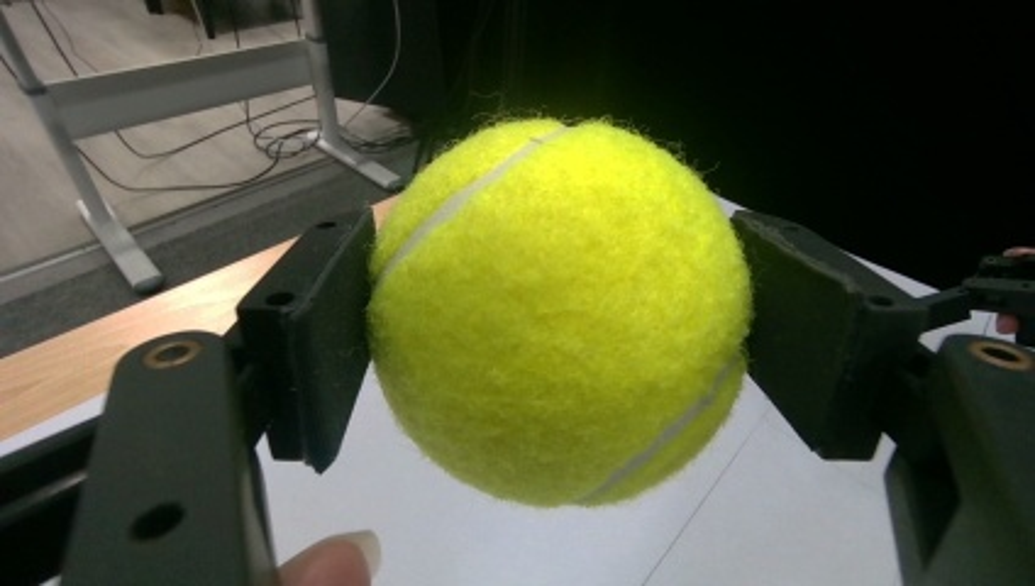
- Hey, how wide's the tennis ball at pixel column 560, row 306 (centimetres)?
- 6.9 cm
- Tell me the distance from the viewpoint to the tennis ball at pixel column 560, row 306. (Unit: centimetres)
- 8.0 cm
